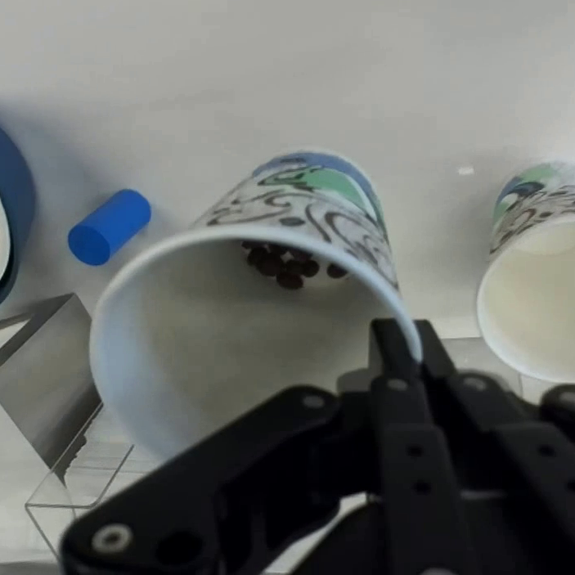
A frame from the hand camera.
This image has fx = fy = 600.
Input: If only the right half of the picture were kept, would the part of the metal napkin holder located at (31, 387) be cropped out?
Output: yes
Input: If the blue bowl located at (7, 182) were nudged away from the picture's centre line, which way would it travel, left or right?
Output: left
